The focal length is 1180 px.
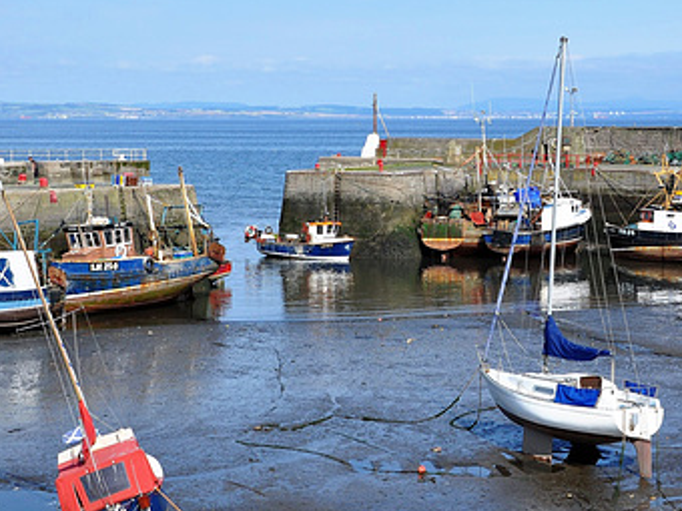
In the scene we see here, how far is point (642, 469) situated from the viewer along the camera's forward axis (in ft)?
64.9

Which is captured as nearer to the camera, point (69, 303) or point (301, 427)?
point (301, 427)

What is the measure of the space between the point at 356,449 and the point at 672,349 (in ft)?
41.2

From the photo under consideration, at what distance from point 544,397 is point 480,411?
4140 millimetres

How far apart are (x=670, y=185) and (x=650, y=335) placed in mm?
25140

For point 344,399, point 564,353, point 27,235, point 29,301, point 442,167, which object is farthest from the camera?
point 442,167

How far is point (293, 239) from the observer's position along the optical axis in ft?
173

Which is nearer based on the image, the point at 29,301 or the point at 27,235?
the point at 29,301

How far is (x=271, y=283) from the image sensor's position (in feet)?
151

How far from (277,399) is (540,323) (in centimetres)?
1256

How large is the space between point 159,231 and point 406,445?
28110 millimetres

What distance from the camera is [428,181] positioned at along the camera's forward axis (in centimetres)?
5661

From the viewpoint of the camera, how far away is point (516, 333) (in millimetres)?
34172

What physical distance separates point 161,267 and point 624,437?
76.3ft

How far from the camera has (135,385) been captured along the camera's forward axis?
2842 centimetres

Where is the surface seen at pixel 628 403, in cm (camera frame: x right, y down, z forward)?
(500, 258, 2012)

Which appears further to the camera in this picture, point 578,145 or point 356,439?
point 578,145

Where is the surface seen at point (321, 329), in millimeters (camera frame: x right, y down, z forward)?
(-566, 2239, 35633)

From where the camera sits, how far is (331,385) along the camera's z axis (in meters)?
27.9

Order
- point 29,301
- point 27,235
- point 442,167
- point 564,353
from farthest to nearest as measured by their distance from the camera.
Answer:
point 442,167 → point 27,235 → point 29,301 → point 564,353

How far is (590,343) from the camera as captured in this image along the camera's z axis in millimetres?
32104

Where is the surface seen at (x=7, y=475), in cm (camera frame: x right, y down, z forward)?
(-589, 391, 2133)

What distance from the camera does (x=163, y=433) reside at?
78.5 ft
